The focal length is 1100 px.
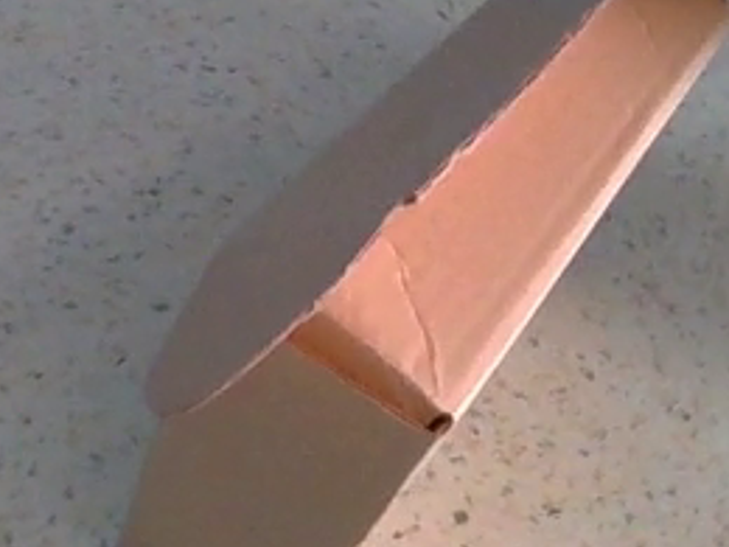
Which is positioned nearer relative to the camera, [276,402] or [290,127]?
[276,402]

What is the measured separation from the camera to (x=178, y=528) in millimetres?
212

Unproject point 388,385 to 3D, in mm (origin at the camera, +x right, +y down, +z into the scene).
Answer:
(3, 16, 161)

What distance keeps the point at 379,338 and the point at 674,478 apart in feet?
0.535

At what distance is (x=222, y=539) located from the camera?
206mm

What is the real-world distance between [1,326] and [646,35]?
16.5cm

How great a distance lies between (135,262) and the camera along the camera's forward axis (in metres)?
0.291

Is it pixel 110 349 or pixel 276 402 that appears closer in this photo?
pixel 276 402

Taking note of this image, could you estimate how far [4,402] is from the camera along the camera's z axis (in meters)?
0.254

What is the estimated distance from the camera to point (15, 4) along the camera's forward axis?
1.125ft

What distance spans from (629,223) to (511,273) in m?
0.187

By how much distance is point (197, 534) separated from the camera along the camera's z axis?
21.0 centimetres

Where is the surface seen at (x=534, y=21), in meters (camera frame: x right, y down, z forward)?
(0.030, -0.045, 0.197)

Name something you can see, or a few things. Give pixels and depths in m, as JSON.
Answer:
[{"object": "paper box", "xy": [427, 245], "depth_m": 0.174}]

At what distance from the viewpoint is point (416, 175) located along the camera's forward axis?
0.496 feet

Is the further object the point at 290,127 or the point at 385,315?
the point at 290,127

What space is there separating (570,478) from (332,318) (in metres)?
0.148

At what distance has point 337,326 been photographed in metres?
0.159
